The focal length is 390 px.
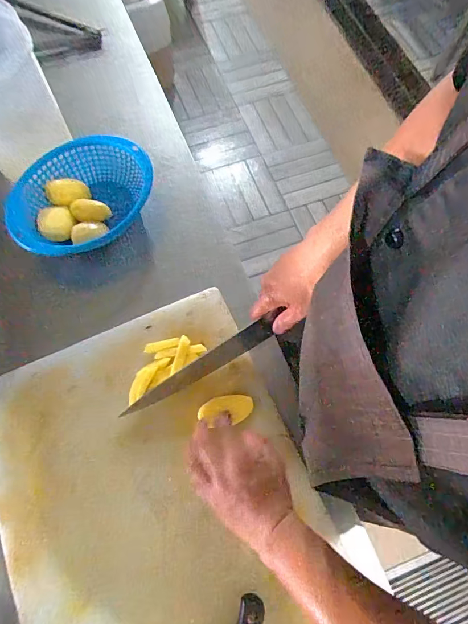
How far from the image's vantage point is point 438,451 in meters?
0.198

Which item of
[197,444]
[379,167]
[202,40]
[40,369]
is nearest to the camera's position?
[379,167]

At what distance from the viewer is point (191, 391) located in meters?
0.569

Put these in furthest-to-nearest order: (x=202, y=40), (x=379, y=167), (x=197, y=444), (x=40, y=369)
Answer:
(x=202, y=40) → (x=40, y=369) → (x=197, y=444) → (x=379, y=167)

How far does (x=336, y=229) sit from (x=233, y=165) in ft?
4.497

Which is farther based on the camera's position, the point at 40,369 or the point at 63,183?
the point at 63,183

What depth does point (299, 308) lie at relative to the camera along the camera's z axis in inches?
20.06

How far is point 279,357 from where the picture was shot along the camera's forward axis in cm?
57.4

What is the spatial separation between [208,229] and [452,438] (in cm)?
139.5

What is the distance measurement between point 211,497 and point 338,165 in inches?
64.21

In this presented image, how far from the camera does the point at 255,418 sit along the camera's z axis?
1.783 ft

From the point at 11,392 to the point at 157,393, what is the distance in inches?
8.11

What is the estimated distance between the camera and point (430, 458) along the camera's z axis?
7.98 inches

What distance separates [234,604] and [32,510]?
287mm

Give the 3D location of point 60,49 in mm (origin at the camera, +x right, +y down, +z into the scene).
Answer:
(-384, -581, 855)

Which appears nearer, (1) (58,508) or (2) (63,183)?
(1) (58,508)

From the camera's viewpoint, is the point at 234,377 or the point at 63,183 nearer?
the point at 234,377

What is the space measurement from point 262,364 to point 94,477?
27.8 centimetres

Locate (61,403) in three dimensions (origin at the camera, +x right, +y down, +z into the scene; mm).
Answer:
(-245, 129, 546)

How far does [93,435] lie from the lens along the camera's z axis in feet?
1.757

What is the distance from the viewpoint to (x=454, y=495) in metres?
0.190

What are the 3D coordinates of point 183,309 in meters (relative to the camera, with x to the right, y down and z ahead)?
(-0.079, -0.004, 0.605)

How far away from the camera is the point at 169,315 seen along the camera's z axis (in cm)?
60.4
